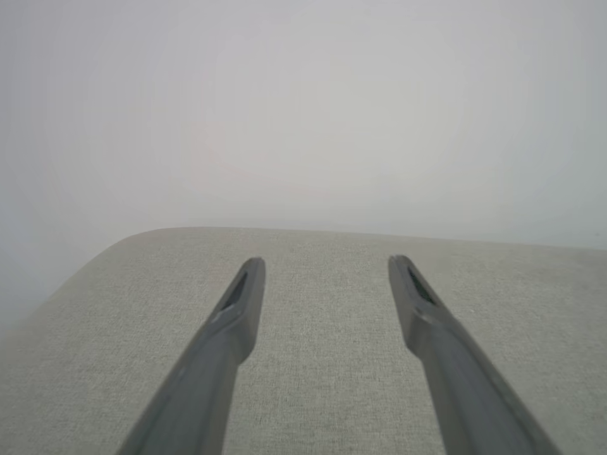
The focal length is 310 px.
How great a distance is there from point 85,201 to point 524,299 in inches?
28.15

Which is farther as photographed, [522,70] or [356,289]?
[522,70]

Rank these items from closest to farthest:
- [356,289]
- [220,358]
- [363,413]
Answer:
[220,358] < [363,413] < [356,289]

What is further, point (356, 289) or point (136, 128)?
point (136, 128)

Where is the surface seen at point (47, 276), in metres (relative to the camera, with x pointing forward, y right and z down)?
(0.669, -0.544, 0.104)

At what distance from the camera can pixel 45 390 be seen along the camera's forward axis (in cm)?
24.4

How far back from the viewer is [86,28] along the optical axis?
453mm

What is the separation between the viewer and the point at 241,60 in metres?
0.479

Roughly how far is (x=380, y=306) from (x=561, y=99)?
532 mm

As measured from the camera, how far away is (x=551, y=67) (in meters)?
0.470

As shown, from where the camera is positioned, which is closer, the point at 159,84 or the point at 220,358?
the point at 220,358

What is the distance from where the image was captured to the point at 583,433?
187mm

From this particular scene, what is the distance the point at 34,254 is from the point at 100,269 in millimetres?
387

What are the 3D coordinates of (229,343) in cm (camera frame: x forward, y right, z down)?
(7.4, -1.8, 2.7)

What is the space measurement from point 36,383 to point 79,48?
18.72 inches

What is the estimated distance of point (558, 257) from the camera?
1.121 ft

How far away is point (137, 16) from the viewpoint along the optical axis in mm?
447

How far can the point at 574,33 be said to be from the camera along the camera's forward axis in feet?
1.445

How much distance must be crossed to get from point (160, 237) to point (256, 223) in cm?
20.9

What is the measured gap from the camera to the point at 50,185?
576 millimetres

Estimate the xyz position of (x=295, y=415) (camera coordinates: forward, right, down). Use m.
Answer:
(0.217, -0.006, 0.132)

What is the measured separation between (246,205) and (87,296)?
31.5 cm

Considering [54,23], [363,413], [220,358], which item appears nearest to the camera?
[220,358]
